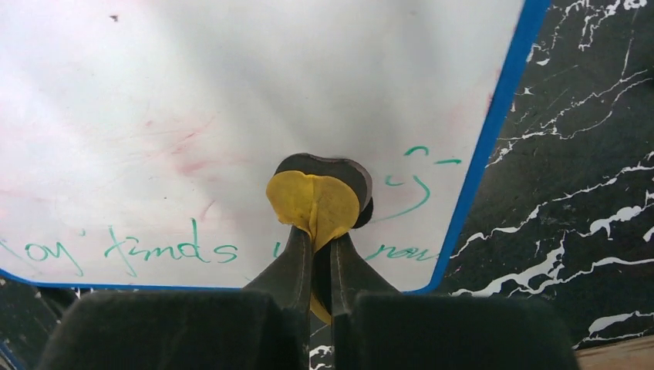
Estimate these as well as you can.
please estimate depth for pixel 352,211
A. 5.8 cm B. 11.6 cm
B
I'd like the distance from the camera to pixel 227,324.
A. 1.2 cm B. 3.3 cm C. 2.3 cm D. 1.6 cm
B
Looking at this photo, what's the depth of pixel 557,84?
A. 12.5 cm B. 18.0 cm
B
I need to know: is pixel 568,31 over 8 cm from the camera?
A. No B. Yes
B
